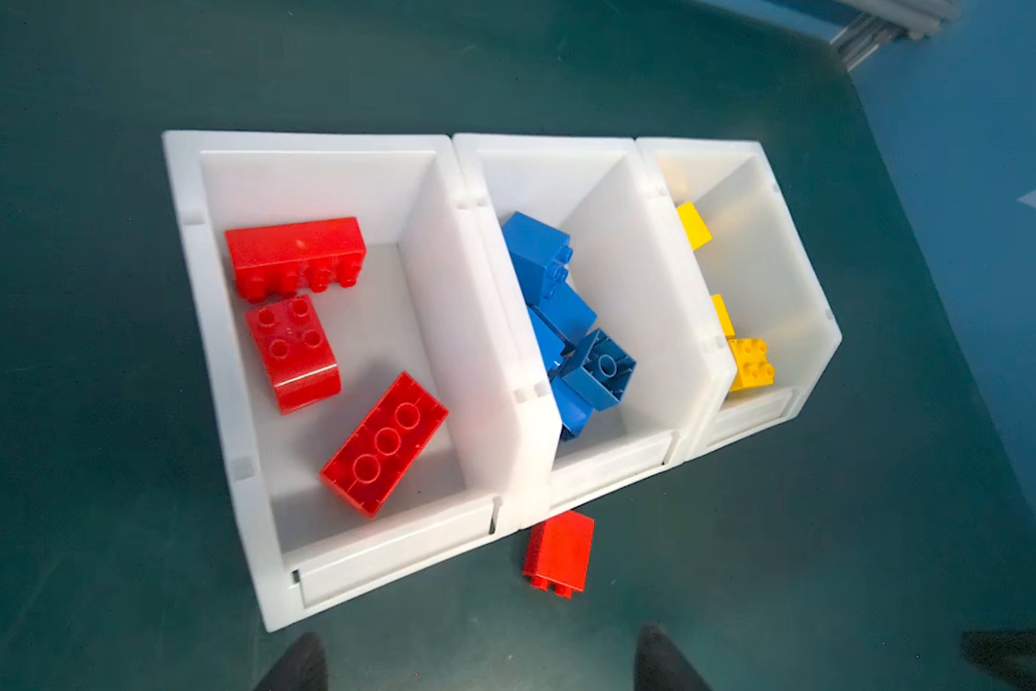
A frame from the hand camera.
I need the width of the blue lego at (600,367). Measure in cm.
3.7cm
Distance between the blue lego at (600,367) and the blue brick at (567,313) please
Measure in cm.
4.3cm
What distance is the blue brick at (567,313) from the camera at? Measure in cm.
30.2cm
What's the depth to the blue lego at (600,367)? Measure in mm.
276mm
